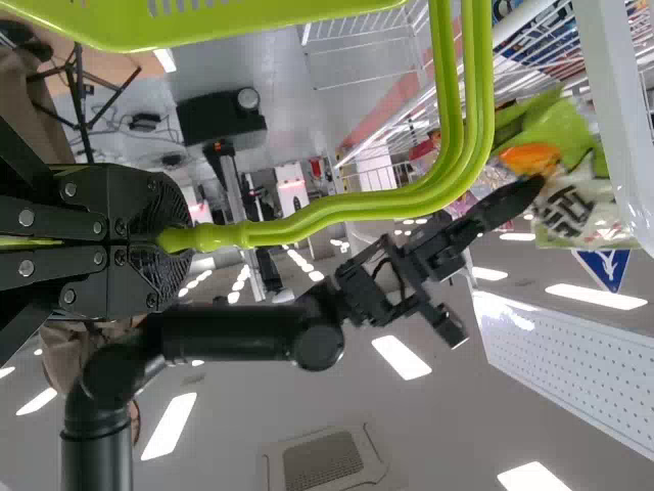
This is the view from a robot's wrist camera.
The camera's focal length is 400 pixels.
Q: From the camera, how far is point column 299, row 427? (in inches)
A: 130.9 in
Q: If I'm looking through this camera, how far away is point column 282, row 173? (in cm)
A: 720.0 cm
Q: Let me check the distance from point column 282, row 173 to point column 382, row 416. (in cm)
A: 494.9 cm
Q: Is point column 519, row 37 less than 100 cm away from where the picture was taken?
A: yes
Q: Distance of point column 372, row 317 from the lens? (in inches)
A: 21.4 in
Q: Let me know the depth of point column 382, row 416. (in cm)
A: 318.4 cm
